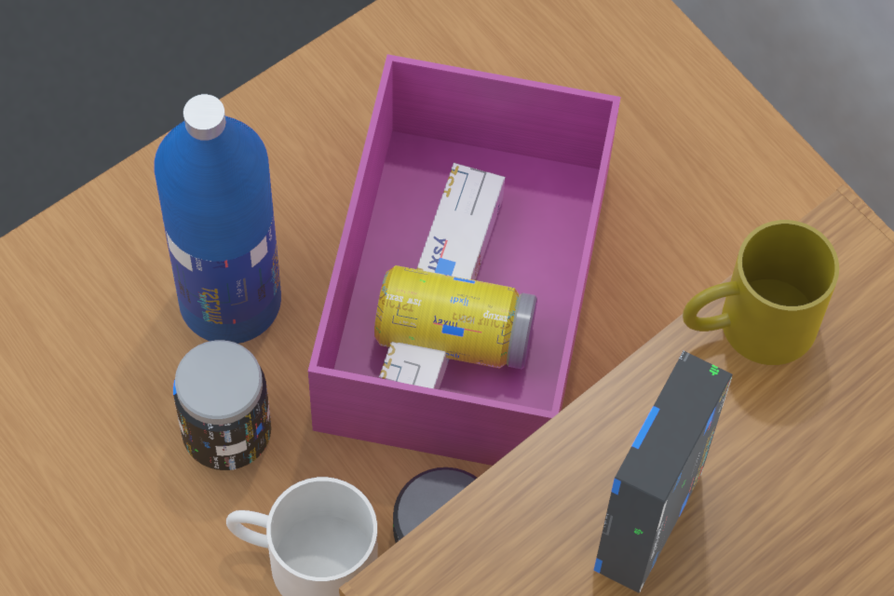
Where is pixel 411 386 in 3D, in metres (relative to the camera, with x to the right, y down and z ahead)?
(-0.028, 0.070, 1.858)

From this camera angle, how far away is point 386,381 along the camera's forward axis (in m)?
1.860

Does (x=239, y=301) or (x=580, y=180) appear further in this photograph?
(x=580, y=180)

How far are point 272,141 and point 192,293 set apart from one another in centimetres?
21.6

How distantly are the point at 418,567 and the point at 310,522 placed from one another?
0.325 metres

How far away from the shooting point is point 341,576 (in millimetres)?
1829

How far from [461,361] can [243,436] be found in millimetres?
211

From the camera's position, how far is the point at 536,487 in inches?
64.79

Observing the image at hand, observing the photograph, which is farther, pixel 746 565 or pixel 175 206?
pixel 175 206

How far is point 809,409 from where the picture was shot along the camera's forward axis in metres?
1.676

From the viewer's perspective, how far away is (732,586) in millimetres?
1617

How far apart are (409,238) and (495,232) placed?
7.6cm

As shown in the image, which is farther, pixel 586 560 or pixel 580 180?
pixel 580 180

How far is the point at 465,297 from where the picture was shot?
194.8 centimetres

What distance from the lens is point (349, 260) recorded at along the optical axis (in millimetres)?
1955

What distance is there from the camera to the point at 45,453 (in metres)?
1.956

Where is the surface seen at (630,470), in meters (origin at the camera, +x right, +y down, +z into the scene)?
(0.114, 0.107, 1.468)
